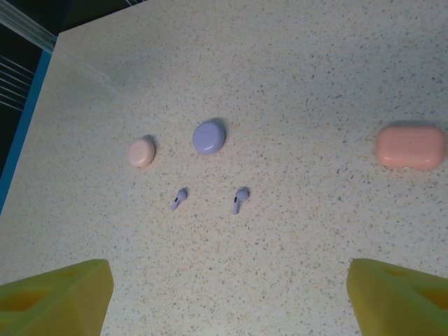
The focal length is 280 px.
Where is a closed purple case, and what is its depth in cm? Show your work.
Position in the image: (208, 136)
Opposite edges: (197, 149), (220, 126)
Size in the image = √((220 − 197)² + (149 − 126)²) = 33 px
Real size ≈ 4.8 cm
Depth = focal length × real size / size in the image = 280 × 4.8 / 33 = 40.7 cm
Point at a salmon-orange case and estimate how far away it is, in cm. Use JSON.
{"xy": [410, 146], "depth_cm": 27.0}
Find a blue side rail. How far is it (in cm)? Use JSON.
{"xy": [24, 119], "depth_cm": 70.6}
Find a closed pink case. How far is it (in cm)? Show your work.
Position in the image: (142, 152)
Opposite edges: (131, 163), (151, 143)
Size in the image = √((151 − 131)² + (163 − 143)²) = 28 px
Real size ≈ 4.8 cm
Depth = focal length × real size / size in the image = 280 × 4.8 / 28 = 48.0 cm
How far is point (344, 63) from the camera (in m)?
0.347
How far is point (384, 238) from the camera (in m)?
0.277
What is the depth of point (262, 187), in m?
0.351
